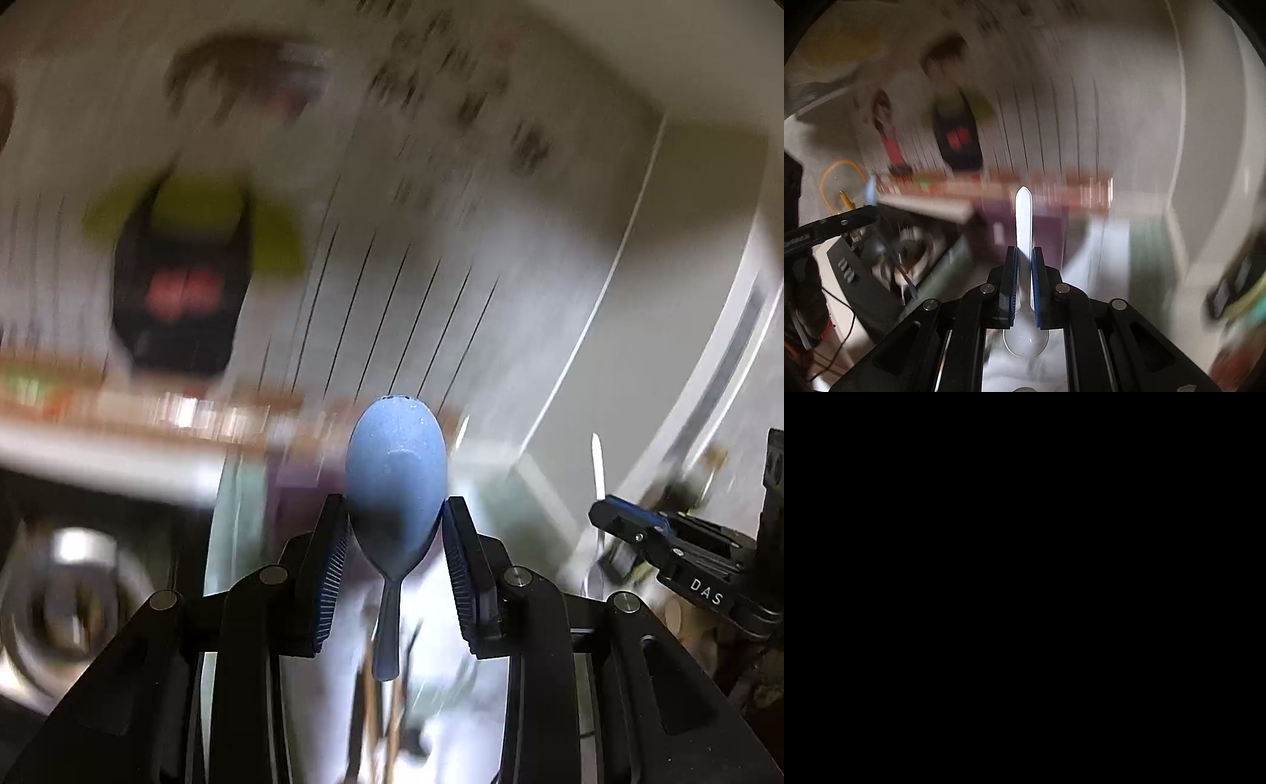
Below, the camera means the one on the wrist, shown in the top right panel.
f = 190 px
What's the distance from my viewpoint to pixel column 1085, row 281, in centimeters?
Around 30.0 cm.
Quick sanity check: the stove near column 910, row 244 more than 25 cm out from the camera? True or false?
True.
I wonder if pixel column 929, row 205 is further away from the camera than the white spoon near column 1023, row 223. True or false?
True.
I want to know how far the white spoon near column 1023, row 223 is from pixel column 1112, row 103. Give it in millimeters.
approx 315 mm
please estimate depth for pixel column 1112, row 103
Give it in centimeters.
Pixel column 1112, row 103 sits about 28.5 cm away.
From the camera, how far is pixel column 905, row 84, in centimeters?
Close to 39.9 cm.
